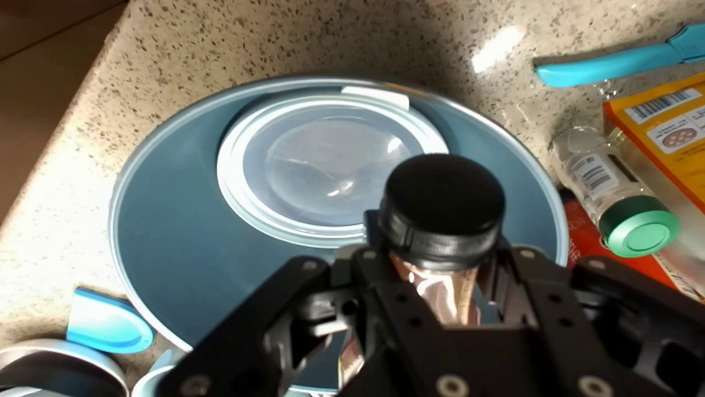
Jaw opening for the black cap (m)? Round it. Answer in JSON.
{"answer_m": 0.04}
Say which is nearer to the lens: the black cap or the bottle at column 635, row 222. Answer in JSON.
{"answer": "black cap"}
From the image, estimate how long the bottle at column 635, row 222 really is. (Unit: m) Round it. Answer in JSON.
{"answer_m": 0.12}
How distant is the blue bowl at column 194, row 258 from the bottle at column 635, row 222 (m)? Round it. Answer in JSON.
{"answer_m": 0.30}
